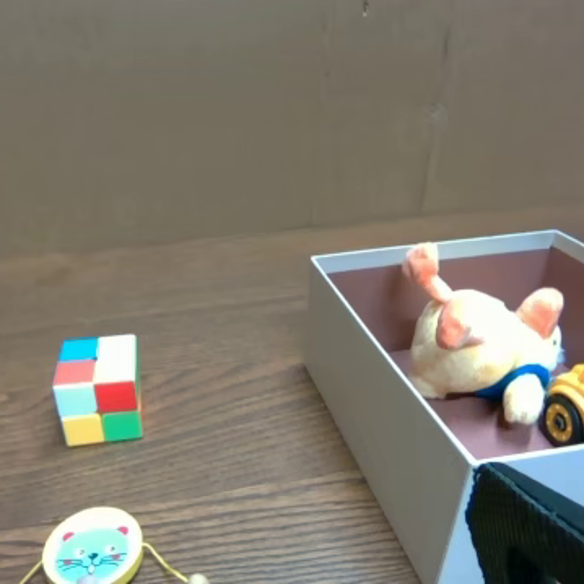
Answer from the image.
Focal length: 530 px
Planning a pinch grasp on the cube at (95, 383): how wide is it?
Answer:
0.050 m.
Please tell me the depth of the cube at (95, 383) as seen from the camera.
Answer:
0.315 m.
